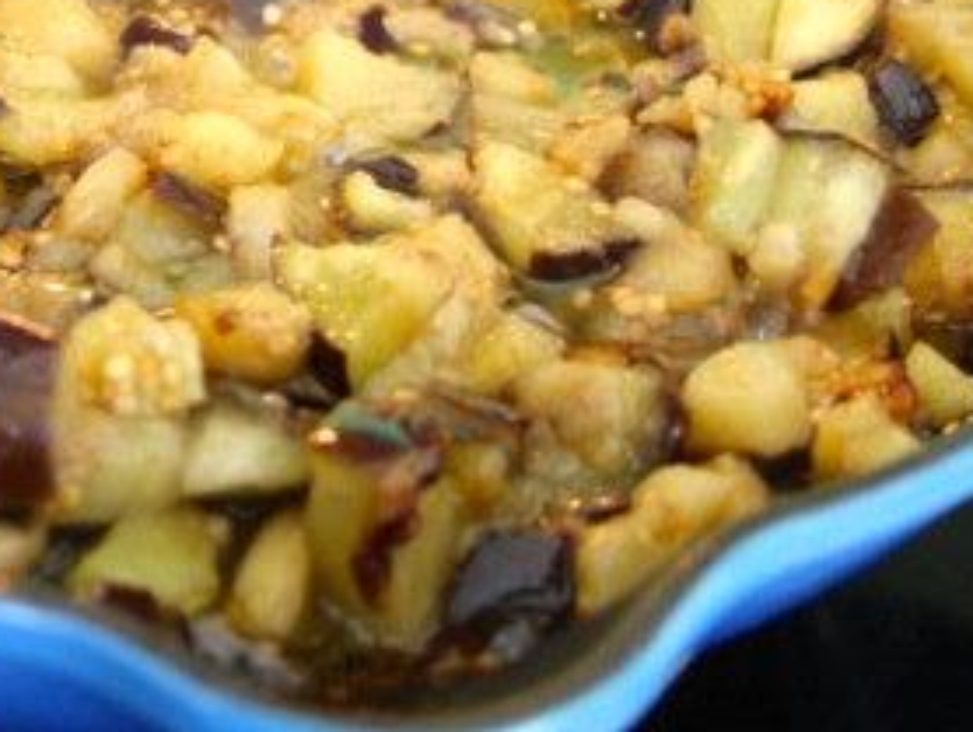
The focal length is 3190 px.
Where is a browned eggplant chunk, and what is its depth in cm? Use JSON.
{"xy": [1, 404], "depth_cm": 33.1}
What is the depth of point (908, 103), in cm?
43.5
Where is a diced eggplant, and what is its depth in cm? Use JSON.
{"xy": [383, 523], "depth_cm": 33.7}
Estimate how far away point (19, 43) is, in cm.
44.6
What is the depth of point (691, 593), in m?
0.299
